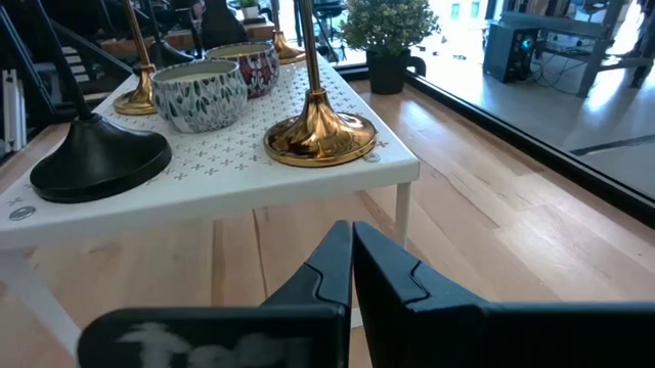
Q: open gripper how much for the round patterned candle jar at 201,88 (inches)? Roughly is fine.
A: Around 2in across.
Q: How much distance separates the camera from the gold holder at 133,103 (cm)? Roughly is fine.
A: 26cm or so.
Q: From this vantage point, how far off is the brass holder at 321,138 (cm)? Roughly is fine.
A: About 18cm from the camera.
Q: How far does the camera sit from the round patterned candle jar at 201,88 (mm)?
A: 194mm.
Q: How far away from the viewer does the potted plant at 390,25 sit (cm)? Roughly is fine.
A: The potted plant at 390,25 sits about 56cm away.
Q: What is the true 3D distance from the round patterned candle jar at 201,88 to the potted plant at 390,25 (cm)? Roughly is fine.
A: approx 46cm
